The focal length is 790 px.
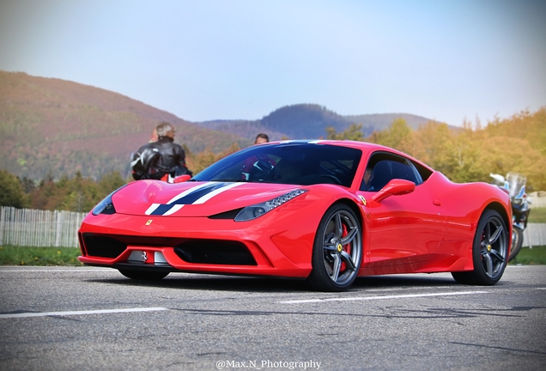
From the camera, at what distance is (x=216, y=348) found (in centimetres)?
331

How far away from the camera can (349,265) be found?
622cm

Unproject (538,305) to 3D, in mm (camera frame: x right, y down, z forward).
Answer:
(1927, 869, 5727)

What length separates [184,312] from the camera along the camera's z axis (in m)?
4.35

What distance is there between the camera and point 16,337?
3295 millimetres

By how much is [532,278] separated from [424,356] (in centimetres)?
630

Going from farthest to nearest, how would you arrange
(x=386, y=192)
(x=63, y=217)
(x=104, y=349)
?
(x=63, y=217) → (x=386, y=192) → (x=104, y=349)

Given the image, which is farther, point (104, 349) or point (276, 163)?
point (276, 163)

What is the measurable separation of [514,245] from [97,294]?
39.4ft

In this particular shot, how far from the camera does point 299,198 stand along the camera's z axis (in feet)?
19.2

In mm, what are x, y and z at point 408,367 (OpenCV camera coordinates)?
(530, 715, 3094)

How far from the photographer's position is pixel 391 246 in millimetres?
6711

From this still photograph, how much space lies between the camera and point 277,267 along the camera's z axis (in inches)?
221

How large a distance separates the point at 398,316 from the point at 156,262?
188 cm

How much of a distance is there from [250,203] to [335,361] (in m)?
2.69

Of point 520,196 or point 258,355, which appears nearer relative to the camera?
point 258,355

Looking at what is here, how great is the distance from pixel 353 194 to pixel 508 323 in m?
2.08

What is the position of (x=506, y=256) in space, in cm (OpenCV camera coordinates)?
(246, 75, 834)

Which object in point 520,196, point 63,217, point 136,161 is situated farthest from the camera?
point 63,217

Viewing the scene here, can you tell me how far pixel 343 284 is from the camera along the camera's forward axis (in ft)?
20.0

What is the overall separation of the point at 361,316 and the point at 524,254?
80.8 feet

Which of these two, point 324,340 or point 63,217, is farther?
point 63,217

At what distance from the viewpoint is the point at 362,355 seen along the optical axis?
333cm
